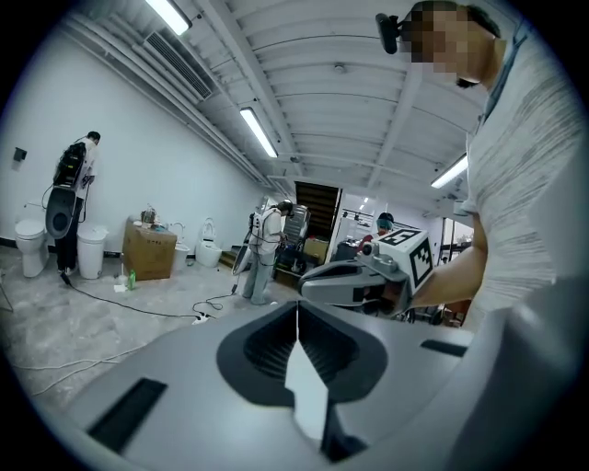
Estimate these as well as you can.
Along the camera's viewing axis, the surface at x=367, y=172 is 262 cm out.
From the lens, the surface at x=309, y=134 is about 208 cm away.
From the viewpoint of this photo, the surface at x=329, y=209 is 413 cm away.
The range from the camera to the surface at x=313, y=287 is 16 cm.
The depth at the surface at x=187, y=203 is 220 cm.
The surface at x=260, y=292 lies at a distance from the surface at x=329, y=209 of about 320 cm.
